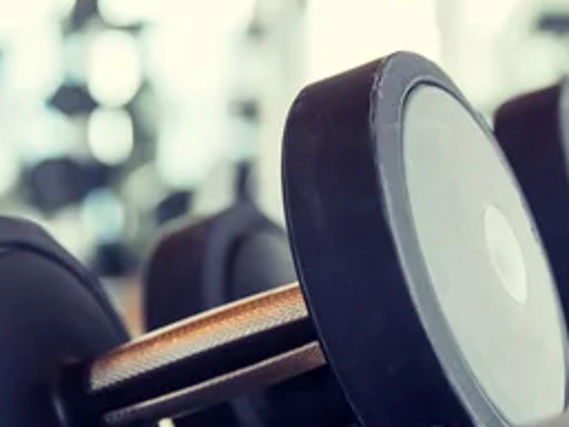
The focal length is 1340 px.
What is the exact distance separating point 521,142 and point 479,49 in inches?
106

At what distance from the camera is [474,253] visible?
0.56 meters

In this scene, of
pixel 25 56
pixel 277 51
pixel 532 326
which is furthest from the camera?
pixel 25 56

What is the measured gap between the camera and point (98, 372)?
0.67 meters

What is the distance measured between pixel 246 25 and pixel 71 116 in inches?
24.7

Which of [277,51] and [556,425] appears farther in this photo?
[277,51]

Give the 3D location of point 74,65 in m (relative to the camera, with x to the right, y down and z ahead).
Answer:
(-0.65, -0.46, 4.27)

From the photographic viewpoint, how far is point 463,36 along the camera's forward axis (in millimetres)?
2771

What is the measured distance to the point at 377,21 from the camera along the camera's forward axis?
321cm

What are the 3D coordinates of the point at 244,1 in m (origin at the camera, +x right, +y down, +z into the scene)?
(-0.13, -0.68, 4.31)

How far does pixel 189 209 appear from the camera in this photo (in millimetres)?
4698

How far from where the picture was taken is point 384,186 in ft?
1.62

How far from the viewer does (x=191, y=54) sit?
178 inches

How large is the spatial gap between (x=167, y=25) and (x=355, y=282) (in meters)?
4.04

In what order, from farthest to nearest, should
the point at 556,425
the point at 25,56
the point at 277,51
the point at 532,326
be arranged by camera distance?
the point at 25,56, the point at 277,51, the point at 532,326, the point at 556,425

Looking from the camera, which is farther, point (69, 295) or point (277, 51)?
point (277, 51)

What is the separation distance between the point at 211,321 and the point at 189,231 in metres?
0.21

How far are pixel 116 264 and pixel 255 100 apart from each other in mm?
775

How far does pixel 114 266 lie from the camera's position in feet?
15.4

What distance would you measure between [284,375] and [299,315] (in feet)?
0.14

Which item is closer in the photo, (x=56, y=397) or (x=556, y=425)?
(x=556, y=425)

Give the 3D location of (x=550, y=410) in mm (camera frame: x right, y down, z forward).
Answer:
(114, 85, 572)

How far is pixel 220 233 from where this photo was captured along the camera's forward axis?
830mm
